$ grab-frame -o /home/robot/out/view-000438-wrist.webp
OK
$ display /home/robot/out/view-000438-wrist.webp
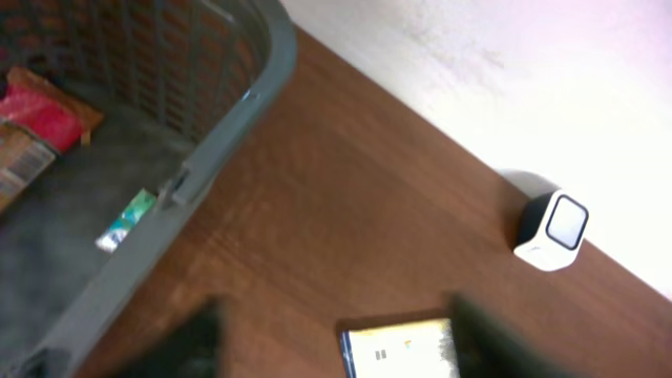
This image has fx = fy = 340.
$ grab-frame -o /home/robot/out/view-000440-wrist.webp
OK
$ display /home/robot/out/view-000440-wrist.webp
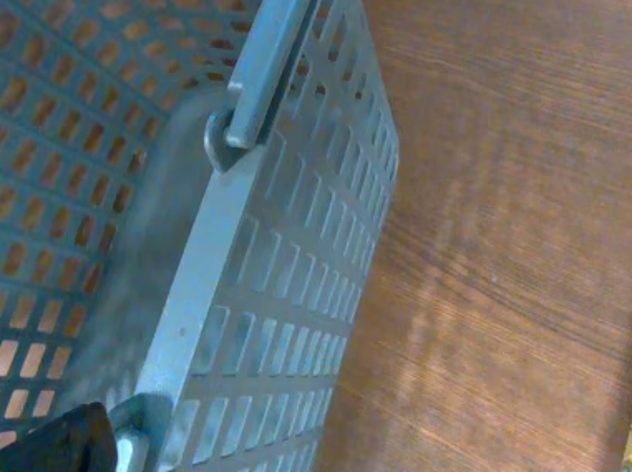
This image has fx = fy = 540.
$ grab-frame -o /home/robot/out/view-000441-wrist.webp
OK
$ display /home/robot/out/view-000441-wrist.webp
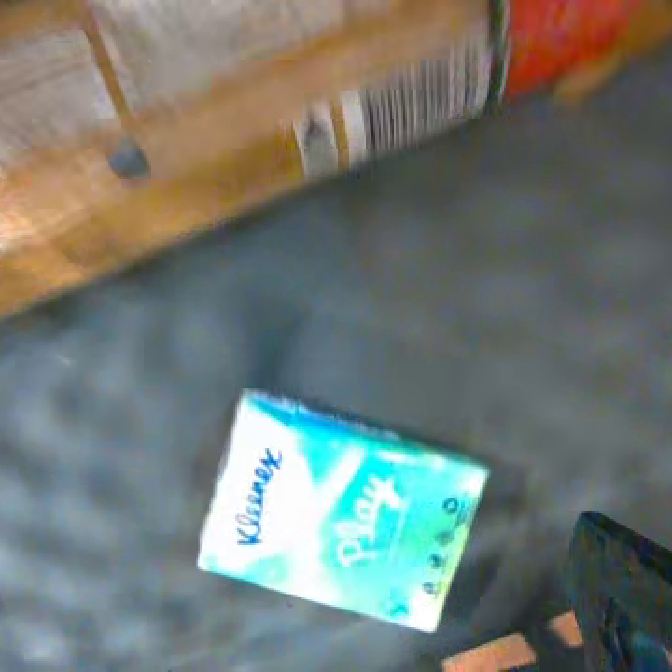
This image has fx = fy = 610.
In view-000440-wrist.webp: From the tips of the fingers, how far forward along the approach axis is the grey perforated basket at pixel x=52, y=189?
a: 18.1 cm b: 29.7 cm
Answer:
b
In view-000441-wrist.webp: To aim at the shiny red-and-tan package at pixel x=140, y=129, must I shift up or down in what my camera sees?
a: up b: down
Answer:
a
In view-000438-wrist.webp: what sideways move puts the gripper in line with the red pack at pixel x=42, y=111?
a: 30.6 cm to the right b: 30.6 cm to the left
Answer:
b
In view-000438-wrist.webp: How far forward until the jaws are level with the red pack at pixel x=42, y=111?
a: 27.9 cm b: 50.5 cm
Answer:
a
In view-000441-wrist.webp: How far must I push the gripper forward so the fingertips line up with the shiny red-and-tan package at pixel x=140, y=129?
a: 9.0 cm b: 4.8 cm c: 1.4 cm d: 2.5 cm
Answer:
a
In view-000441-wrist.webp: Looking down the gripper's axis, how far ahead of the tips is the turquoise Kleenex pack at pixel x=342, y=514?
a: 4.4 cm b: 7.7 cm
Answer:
b
